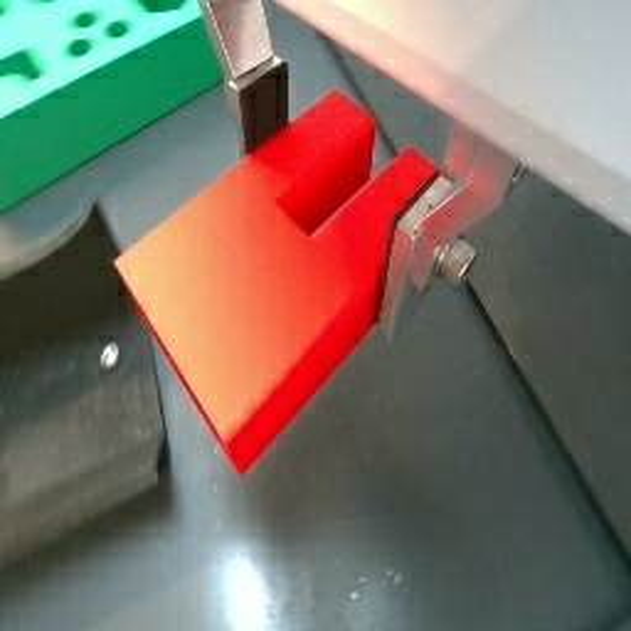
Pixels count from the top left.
Q: So how far is the spot at (x=52, y=225) from the spot at (x=77, y=75)? Measure in centimetres. Spell it out.
A: nine centimetres
Q: depth from camera for the spot at (x=361, y=92)
Measure in centimetres. Spell it out.
A: thirty-four centimetres
Q: Where along the depth axis is the spot at (x=77, y=75), counting from the camera? Measure in centimetres. Spell it out.
A: twenty-eight centimetres
Q: Any idea how far the spot at (x=422, y=563) is from the spot at (x=287, y=439)? Measure in centimetres. Spell it out.
A: eight centimetres
Q: Seen from the camera, which is farther off, the spot at (x=614, y=383) or the spot at (x=208, y=171)?
A: the spot at (x=208, y=171)
Q: Please tell me the depth of the spot at (x=422, y=563) as seen from the camera. Measure in centimetres. Spell it out.
A: nineteen centimetres
